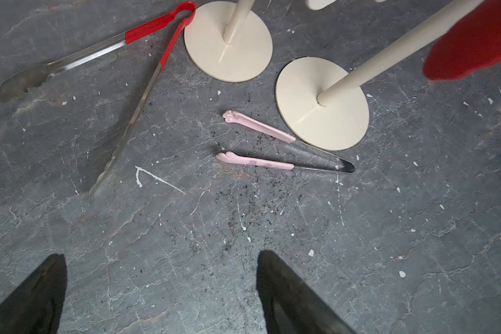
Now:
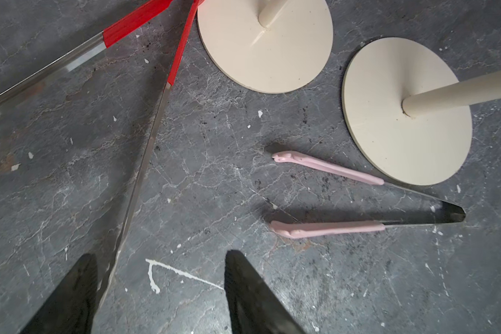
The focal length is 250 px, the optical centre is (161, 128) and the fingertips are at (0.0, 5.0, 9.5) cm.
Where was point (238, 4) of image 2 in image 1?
[211, 28]
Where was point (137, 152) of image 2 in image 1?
[138, 103]
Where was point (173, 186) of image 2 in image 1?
[157, 126]
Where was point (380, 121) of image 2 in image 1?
[301, 106]
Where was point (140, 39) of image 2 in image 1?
[147, 42]
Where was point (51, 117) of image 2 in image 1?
[89, 79]
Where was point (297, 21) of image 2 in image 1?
[249, 41]
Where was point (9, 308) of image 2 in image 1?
[50, 180]
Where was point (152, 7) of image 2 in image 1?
[156, 24]
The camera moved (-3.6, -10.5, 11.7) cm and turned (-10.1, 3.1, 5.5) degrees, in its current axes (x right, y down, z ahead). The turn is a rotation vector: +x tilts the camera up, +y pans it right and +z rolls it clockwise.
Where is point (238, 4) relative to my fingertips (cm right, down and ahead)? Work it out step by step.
Same point in image 1: (211, 28)
Lens distortion: small
Without the rotation = (211, 28) rotated by (10.1, -3.1, -5.5) degrees = (188, -31)
Shift in x = 188 - 238 = -50 px
Pixels from centre = 188 - 161 = 27 px
Depth = (focal length * move right - pixels from centre * move ahead) / shift = (250 * (-3.6) - 27 * 11.7) / (-50) = (-900 - 315.9) / (-50) = -1215.9 / (-50) = 24.3 cm
Right of the camera ≈ 7.6 cm
Down from the camera ≈ -11.3 cm
From the fingertips = (right, down, depth) - fingertips = (7.6, -11.3, 24.3) - (0.0, 5.0, 9.5) = (7.6, -16.3, 14.8) cm
Between the fingers? no
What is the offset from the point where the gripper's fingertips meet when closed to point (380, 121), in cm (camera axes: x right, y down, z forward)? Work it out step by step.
Same point in image 1: (301, 106)
Lens distortion: small
Without the rotation = (301, 106) rotated by (10.1, -3.1, -5.5) degrees = (284, 49)
Shift in x = 284 - 380 = -96 px
Pixels from centre = 284 - 161 = 123 px
Depth = (focal length * move right - pixels from centre * move ahead) / shift = (250 * (-3.6) - 123 * 11.7) / (-96) = (-900 - 1439.1) / (-96) = -2339.1 / (-96) = 24.4 cm
Right of the camera = (x - centre x) * depth / focal length = (380 - 161) * 24.4 / 250 = 21.4 cm
Down from the camera = (y - centre y) * depth / focal length = (121 - 128) * 24.4 / 250 = -0.7 cm
From the fingertips = (right, down, depth) - fingertips = (21.4, -0.7, 24.4) - (0.0, 5.0, 9.5) = (21.4, -5.7, 14.9) cm
Between the fingers? no
